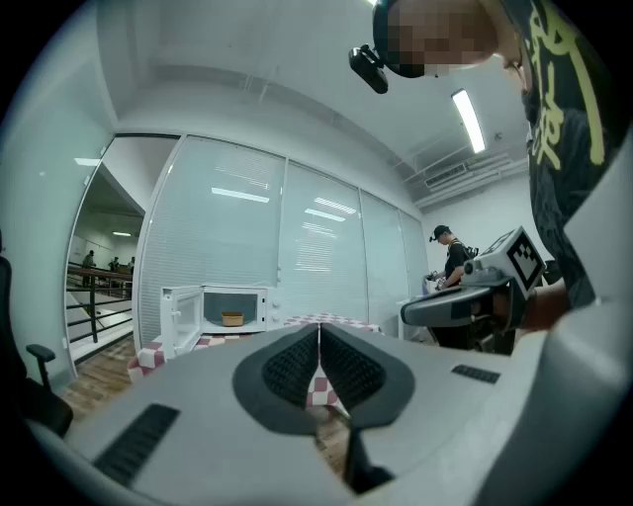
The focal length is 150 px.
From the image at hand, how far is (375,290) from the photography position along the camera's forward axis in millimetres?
1780

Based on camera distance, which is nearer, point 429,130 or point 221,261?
point 221,261

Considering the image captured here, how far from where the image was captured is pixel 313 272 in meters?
1.395

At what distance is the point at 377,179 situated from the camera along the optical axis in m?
2.270

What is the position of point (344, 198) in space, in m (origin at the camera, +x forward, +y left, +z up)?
(1.813, -0.350, 0.691)

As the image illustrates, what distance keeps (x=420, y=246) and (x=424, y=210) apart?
3.146ft

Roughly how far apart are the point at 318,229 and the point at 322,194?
1.491ft

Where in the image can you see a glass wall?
(247, 228)

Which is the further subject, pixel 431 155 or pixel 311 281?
pixel 431 155

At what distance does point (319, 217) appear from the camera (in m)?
1.557

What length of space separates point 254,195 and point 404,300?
2.450 m

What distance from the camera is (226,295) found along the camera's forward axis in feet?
2.886

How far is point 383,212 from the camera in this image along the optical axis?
2203mm

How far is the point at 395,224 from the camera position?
232.3 centimetres

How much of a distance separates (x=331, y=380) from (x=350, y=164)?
240.1 cm

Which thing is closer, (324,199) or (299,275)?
(299,275)

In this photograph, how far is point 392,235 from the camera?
2.211m

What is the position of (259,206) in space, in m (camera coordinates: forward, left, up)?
(1.243, 0.509, 0.413)
